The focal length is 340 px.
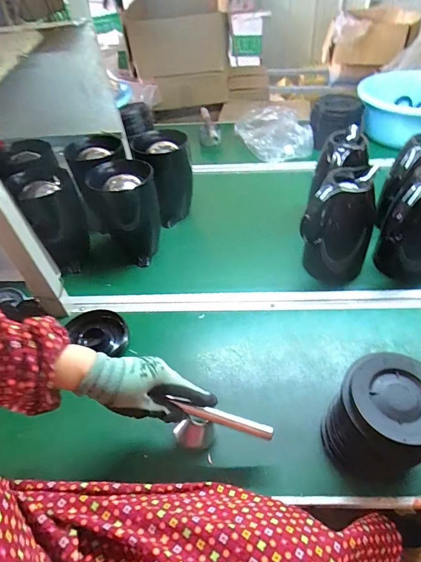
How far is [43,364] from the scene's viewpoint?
376 mm

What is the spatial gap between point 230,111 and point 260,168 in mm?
953

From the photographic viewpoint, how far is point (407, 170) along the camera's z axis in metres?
0.69

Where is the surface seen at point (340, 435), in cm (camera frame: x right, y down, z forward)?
(18.7, 22.2, 46.6)

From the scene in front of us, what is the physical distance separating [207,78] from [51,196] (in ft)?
4.06

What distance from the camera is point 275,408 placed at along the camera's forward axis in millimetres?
519

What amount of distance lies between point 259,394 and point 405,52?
2054mm

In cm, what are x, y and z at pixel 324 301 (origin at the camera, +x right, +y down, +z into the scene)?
(22.7, 4.1, 66.2)

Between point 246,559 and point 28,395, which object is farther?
point 28,395

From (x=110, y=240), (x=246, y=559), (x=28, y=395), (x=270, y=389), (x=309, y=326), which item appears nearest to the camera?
(x=246, y=559)

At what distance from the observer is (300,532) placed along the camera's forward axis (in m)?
0.32

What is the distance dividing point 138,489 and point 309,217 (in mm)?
495

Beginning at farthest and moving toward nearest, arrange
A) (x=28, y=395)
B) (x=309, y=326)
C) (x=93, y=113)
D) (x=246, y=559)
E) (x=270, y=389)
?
(x=93, y=113) → (x=309, y=326) → (x=270, y=389) → (x=28, y=395) → (x=246, y=559)

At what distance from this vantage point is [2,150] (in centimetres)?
86.5

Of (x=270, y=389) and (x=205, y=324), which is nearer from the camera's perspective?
(x=270, y=389)

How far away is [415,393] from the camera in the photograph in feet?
1.24

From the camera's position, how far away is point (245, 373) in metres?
0.57

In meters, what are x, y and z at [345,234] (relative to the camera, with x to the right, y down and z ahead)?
(0.295, -0.099, 0.732)

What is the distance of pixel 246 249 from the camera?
958 mm

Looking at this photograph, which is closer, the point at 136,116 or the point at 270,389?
the point at 270,389

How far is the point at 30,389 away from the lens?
37.5 cm

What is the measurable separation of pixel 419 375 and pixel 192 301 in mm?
427

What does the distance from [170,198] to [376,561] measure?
86.7cm
